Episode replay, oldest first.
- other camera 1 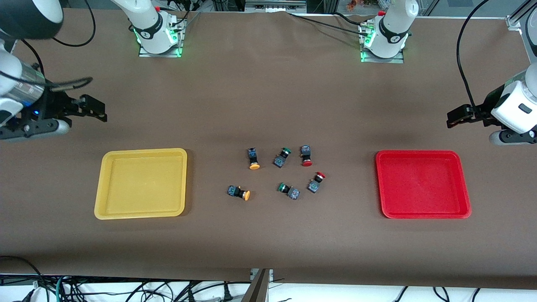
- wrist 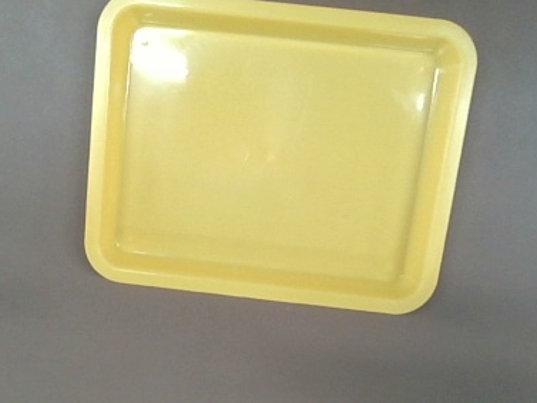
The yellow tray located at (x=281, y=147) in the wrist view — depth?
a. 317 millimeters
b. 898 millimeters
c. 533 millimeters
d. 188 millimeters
c
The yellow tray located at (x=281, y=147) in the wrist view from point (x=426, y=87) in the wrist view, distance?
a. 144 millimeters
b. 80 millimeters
a
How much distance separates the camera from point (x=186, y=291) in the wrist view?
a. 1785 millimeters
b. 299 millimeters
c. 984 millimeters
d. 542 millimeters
d
